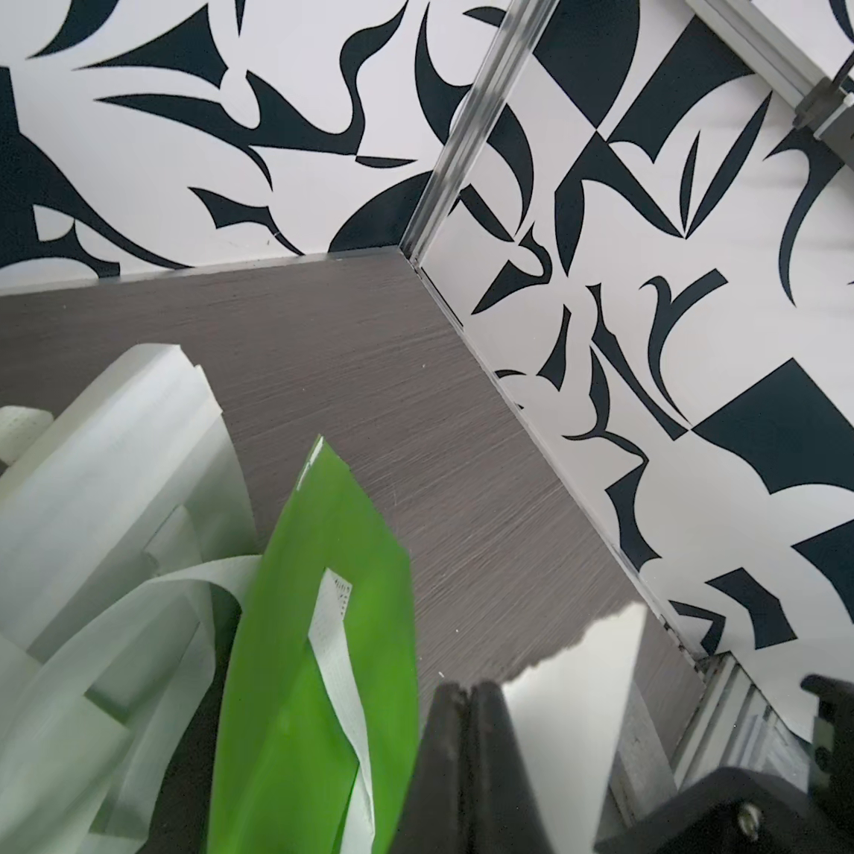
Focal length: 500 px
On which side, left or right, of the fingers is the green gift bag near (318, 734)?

left

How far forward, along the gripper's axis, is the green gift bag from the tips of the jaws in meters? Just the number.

0.079

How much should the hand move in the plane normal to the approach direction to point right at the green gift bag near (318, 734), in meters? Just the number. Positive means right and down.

(-0.062, 0.125)

